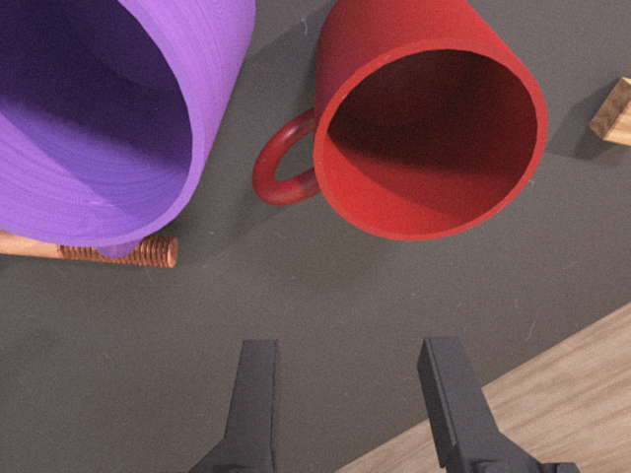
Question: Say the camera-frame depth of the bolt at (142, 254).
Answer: From where the picture was taken, the bolt at (142, 254) is about 0.270m away.

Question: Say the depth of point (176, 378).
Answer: From where the picture was taken, point (176, 378) is about 0.404m away.

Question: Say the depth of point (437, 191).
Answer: From where the picture was taken, point (437, 191) is about 0.183m away.

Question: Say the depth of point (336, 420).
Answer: From where the picture was taken, point (336, 420) is about 0.451m away.

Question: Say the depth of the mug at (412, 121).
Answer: From where the picture was taken, the mug at (412, 121) is about 0.230m away.

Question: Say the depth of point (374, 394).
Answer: From where the picture was taken, point (374, 394) is about 0.417m away.

